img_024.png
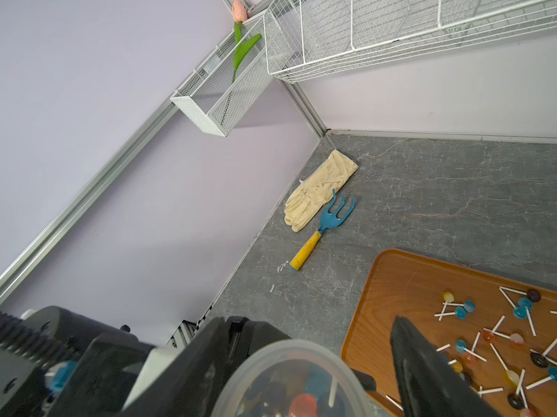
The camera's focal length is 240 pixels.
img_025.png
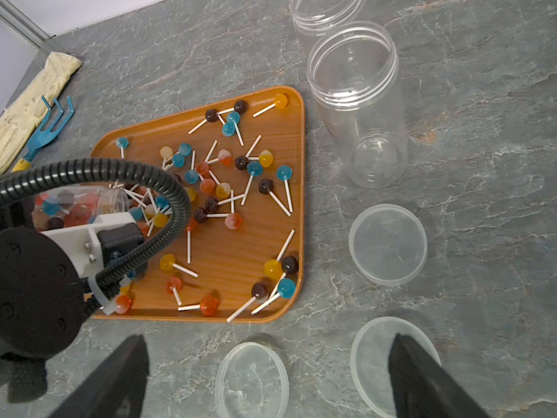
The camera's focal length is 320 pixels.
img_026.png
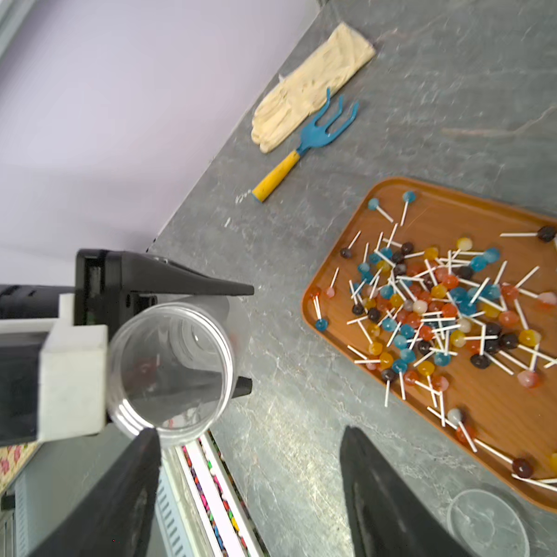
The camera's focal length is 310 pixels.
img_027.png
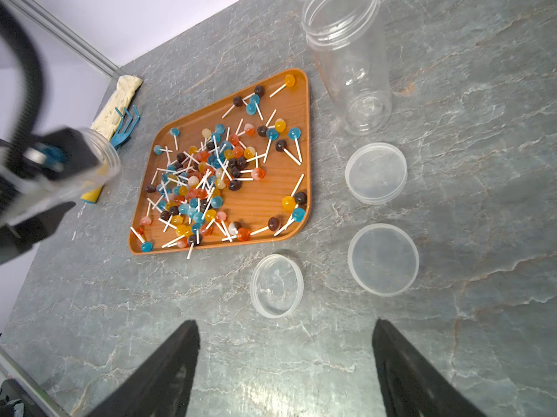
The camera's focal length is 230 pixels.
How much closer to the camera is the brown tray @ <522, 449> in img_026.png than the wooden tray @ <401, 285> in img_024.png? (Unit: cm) 15.6 centimetres
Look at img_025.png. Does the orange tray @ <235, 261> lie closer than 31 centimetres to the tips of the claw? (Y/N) Y
